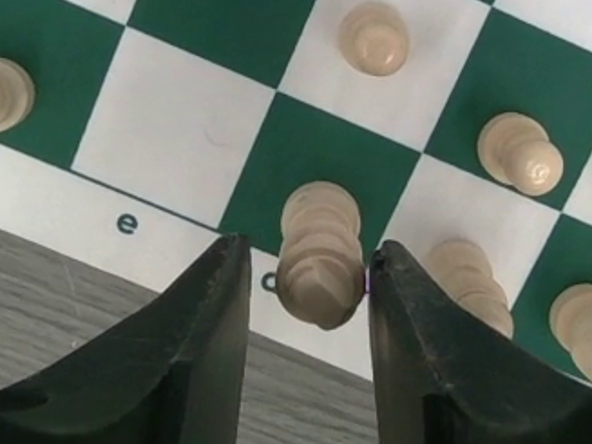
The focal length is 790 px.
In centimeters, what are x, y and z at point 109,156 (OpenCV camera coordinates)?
(-4.3, -1.6, 18.4)

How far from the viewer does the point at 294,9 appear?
174 millimetres

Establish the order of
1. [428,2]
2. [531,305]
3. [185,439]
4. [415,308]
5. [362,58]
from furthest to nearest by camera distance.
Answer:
[531,305] → [428,2] → [362,58] → [415,308] → [185,439]

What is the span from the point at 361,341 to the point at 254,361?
2.7 cm

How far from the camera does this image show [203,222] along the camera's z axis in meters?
0.189

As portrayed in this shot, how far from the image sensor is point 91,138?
18.3cm

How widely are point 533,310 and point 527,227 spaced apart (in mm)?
22

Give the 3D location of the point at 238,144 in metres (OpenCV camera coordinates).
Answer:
(-0.013, -0.018, 0.183)

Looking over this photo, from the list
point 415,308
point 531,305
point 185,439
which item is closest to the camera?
point 185,439

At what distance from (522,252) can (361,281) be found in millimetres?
67

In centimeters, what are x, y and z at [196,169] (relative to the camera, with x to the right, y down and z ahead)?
(-2.3, -1.3, 18.5)

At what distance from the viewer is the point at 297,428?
20.5cm

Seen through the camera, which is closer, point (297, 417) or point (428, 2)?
point (428, 2)

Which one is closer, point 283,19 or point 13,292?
point 283,19

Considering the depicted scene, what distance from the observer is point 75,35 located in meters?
0.176

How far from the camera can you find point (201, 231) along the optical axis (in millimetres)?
189

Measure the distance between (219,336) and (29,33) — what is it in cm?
10.3

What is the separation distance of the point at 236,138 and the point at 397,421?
9.9 centimetres

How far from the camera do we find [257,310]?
0.641 feet

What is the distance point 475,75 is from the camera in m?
0.178

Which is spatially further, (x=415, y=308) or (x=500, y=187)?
(x=500, y=187)

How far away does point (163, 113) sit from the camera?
0.181 meters

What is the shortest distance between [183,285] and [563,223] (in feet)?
0.355
